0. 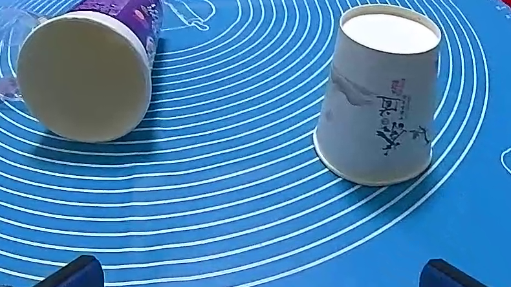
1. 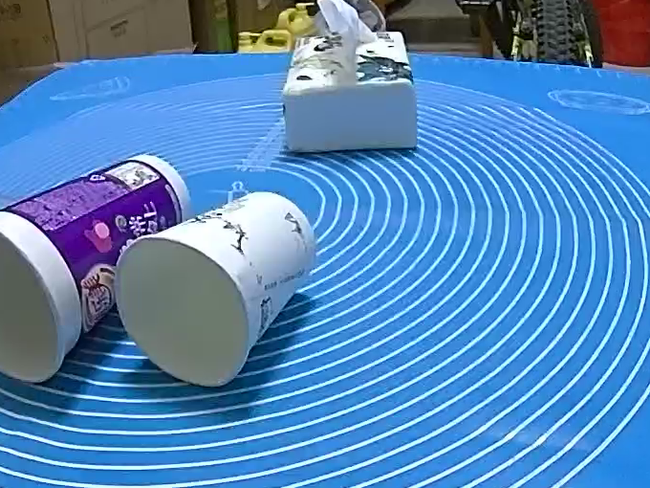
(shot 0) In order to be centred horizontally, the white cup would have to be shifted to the left.
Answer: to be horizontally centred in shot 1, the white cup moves right.
